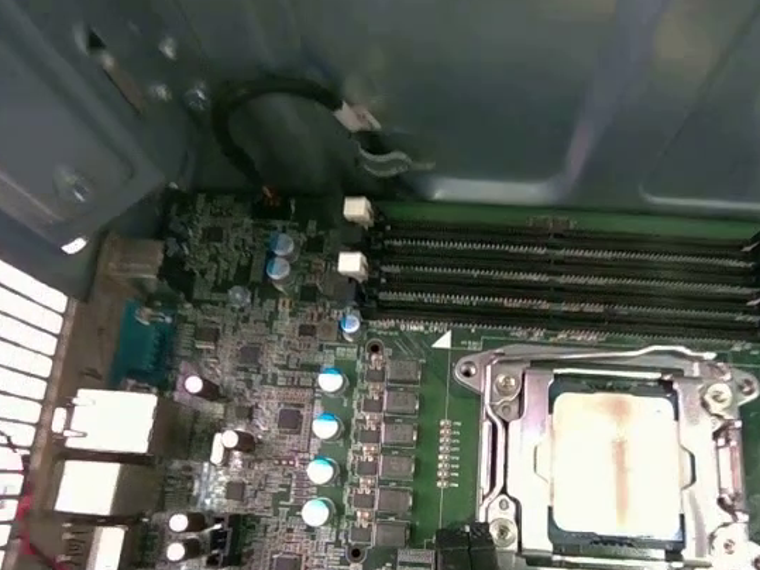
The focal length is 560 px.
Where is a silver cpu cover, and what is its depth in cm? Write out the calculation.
Location: (612, 447)
Edge pixels: (480, 469), (742, 469)
Span in the image = 742 - 480 = 262 px
Physical span ~ 8.3 cm
Distance from the camera = focal length * physical span / span in the image = 560 * 8.3 / 262 = 17.7 cm
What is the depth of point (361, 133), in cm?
17.5
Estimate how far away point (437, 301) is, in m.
0.20
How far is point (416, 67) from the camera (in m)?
0.15
